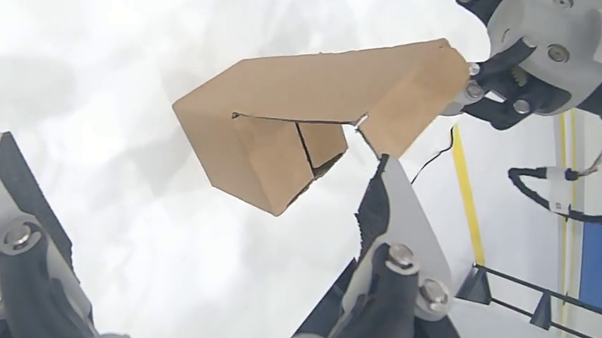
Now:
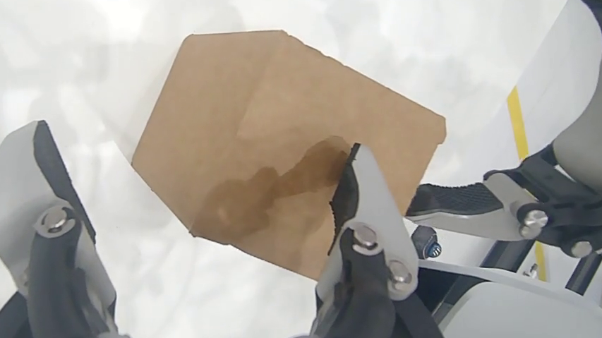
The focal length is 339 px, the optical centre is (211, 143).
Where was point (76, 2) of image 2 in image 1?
[148, 5]
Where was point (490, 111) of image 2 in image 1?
[428, 147]
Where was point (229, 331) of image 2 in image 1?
[214, 290]
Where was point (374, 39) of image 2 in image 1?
hidden
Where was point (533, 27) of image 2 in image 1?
hidden
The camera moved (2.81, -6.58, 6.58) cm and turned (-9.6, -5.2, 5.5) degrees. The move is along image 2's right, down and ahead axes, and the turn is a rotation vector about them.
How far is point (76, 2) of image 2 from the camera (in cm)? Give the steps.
In image 1: (148, 5)
Lens distortion: small
Corrected for the turn = (148, 5) rotated by (9.6, 5.2, -5.5) degrees = (159, -58)
Parallax in x = 159 − 76 = 83 px
Pixels from centre = 159 − 211 = -52 px
Depth = (focal length × move right − pixels from centre × move ahead) / parallax = (339 × 2.81 − (-52) × 6.58) / 83 = (952.59 − (-342.16)) / 83 = 1294.75 / 83 = 15.6 cm
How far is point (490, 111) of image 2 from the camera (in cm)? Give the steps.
In image 1: (428, 147)
Lens distortion: too large to triangulate
Estimated depth ≈ 37.5 cm
